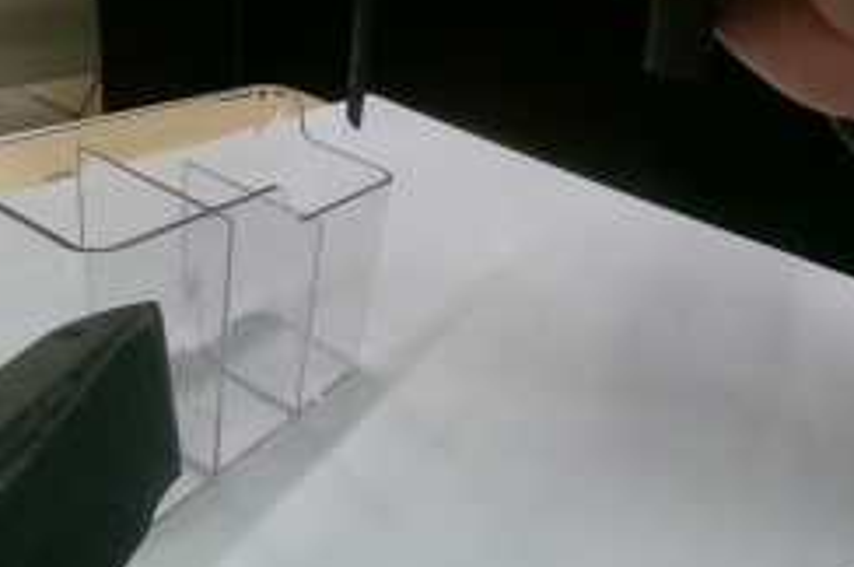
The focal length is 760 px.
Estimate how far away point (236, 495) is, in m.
0.24
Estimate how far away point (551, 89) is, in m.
1.07
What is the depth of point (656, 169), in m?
1.01
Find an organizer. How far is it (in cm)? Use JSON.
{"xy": [225, 208], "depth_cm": 19.3}
